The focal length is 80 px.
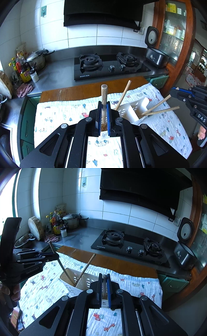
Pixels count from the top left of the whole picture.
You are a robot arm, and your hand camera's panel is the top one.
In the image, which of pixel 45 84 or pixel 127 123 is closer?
pixel 127 123

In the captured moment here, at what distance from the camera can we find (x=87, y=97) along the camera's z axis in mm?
422

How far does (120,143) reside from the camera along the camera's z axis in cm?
24.6

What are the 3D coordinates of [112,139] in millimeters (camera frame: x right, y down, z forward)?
(33, 224, 258)

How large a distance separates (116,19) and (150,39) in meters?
0.517

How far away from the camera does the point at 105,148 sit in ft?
0.745

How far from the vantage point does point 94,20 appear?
0.620m

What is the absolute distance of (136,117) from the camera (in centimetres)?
22.7

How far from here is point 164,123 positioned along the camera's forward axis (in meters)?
0.295

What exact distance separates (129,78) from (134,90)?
13.8 centimetres

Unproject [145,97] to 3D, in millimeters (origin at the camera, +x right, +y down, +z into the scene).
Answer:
(144, 51, 253)

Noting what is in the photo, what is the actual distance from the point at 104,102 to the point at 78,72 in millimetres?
556

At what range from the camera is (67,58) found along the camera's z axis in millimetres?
821

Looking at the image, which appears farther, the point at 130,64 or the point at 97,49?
the point at 97,49

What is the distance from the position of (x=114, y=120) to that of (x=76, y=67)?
2.202 feet

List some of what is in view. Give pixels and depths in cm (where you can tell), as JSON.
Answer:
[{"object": "rag", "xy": [24, 89]}, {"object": "pot", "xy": [37, 59], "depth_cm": 54.1}, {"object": "printed cloth", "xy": [58, 112], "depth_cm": 32.9}, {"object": "wooden chopstick", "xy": [104, 95], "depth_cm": 11.0}, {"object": "wooden board", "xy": [84, 90], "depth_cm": 46.2}, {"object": "black two-burner gas hob", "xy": [110, 64]}]

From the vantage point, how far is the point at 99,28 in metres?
0.744

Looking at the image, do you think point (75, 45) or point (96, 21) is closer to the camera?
point (96, 21)
